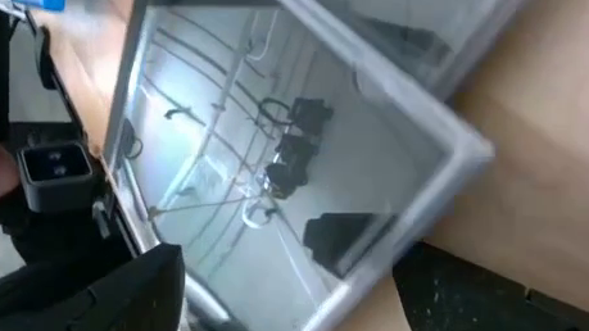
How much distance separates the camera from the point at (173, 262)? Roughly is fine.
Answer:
9 centimetres
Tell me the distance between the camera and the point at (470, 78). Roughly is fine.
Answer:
8 centimetres
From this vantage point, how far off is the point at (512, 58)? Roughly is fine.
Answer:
7 centimetres
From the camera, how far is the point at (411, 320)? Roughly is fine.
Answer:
8 centimetres
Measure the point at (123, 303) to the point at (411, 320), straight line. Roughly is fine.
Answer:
5 centimetres
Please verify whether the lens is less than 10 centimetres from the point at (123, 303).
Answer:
yes
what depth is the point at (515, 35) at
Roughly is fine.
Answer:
7 centimetres
